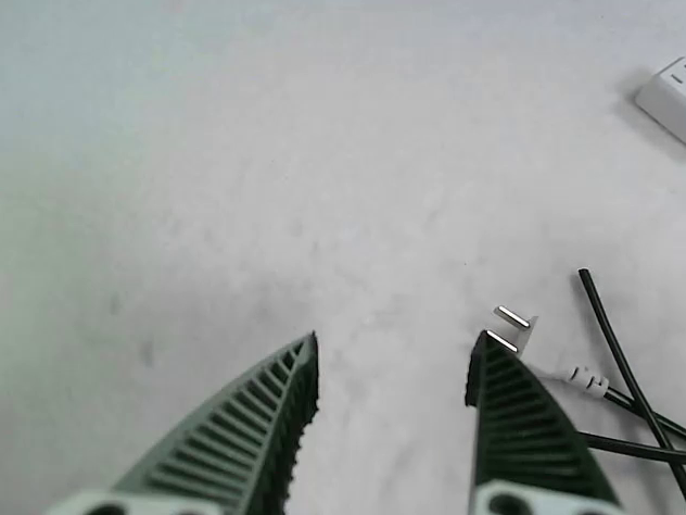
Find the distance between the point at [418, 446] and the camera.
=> I'd estimate 7.7 in.
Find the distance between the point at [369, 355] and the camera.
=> I'd estimate 8.3 in.
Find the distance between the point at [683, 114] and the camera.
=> I'd estimate 10.2 in.
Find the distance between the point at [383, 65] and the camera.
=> I'd estimate 11.1 in.
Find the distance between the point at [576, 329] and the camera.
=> I'd estimate 8.6 in.
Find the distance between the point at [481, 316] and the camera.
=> I'd estimate 8.7 in.
